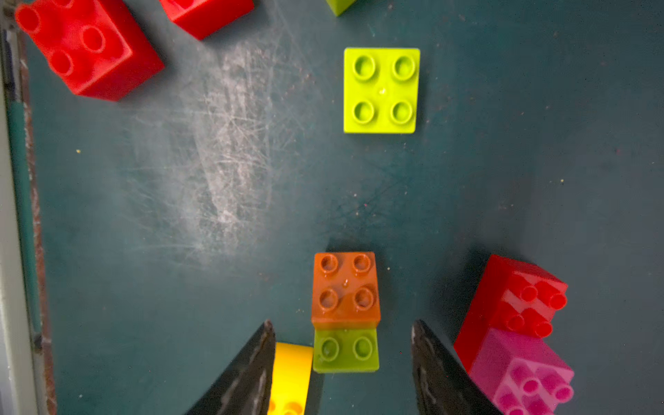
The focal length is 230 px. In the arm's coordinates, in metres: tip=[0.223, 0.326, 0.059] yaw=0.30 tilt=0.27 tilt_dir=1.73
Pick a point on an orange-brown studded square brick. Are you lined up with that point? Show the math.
Orange-brown studded square brick: at (345, 287)
Spot straight below the gripper: (335, 319)
Gap right in the picture ≈ 0.005 m
Gap up in the picture ≈ 0.010 m
Picture right, in the arm's axes = (cos(yaw), sin(yaw)) = (cos(0.30), sin(0.30)) = (0.955, 0.296)
Picture up, in the arm's axes = (-sin(yaw), cos(yaw)) = (-0.296, 0.955)
Move = gap right · picture right + gap up · picture up = 0.005 · (0.955, 0.296) + 0.010 · (-0.296, 0.955) = (0.002, 0.011) m
Target = tip + move = (0.223, 0.326) + (0.002, 0.011) = (0.225, 0.337) m
Length of the move = √(0.002² + 0.011²) = 0.011 m
Lined up (within 0.02 m)? 0.011 < 0.02, so yes
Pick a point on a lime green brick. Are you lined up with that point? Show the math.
Lime green brick: at (345, 350)
Spot straight below the gripper: (335, 319)
Gap right in the picture ≈ 0.004 m
Gap up in the picture ≈ -0.014 m
Picture right, in the arm's axes = (cos(yaw), sin(yaw)) = (cos(0.30), sin(0.30)) = (0.955, 0.296)
Picture up, in the arm's axes = (-sin(yaw), cos(yaw)) = (-0.296, 0.955)
Move = gap right · picture right + gap up · picture up = 0.004 · (0.955, 0.296) + (-0.014) · (-0.296, 0.955) = (0.008, -0.012) m
Target = tip + move = (0.223, 0.326) + (0.008, -0.012) = (0.231, 0.314) m
Length of the move = √(0.008² + (-0.012)²) = 0.014 m
Lined up (within 0.02 m)? 0.014 < 0.02, so yes
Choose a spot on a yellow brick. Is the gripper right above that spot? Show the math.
Yellow brick: at (291, 370)
Spot straight below the gripper: (335, 319)
Gap right in the picture ≈ -0.026 m
Gap up in the picture ≈ -0.054 m
Picture right, in the arm's axes = (cos(yaw), sin(yaw)) = (cos(0.30), sin(0.30)) = (0.955, 0.296)
Picture up, in the arm's axes = (-sin(yaw), cos(yaw)) = (-0.296, 0.955)
Move = gap right · picture right + gap up · picture up = -0.026 · (0.955, 0.296) + (-0.054) · (-0.296, 0.955) = (-0.009, -0.059) m
Target = tip + move = (0.223, 0.326) + (-0.009, -0.059) = (0.214, 0.267) m
Length of the move = √((-0.009)² + (-0.059)²) = 0.060 m
Lined up (within 0.02 m)? 0.060 ≥ 0.02, so no
